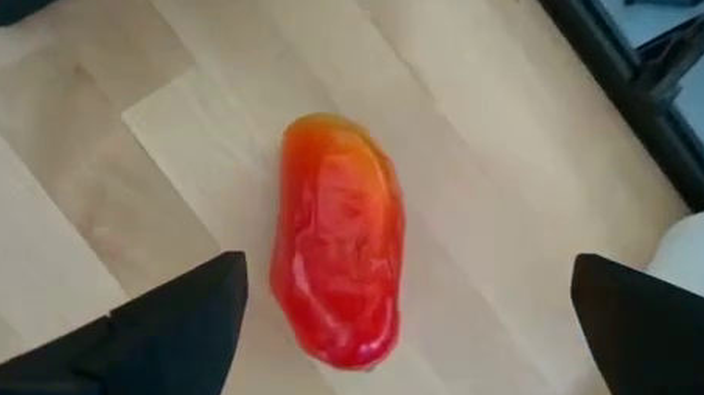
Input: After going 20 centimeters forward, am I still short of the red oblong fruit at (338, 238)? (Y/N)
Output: N
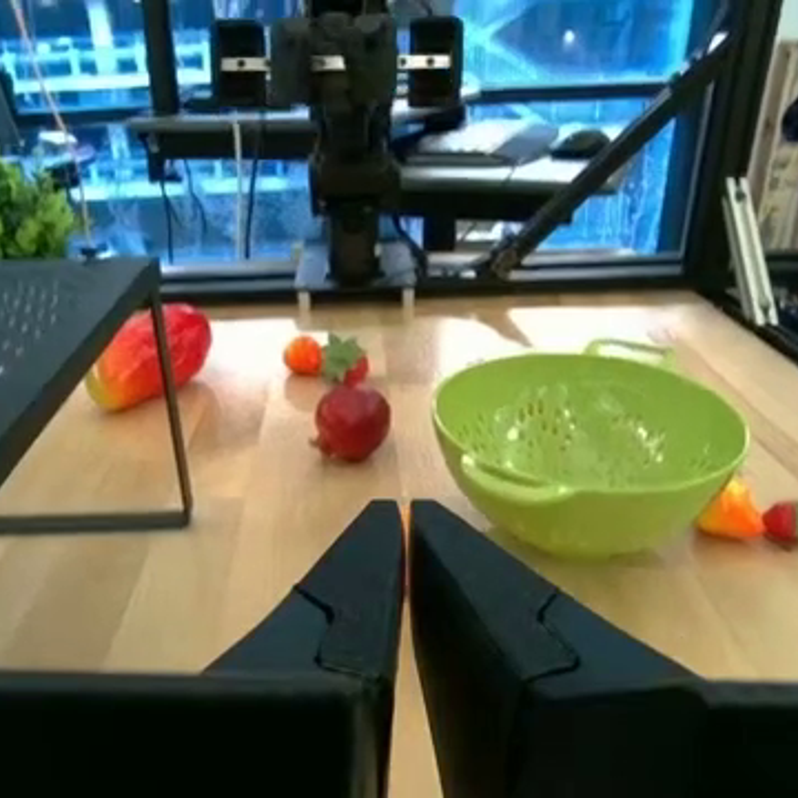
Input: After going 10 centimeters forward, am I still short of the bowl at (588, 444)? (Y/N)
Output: Y
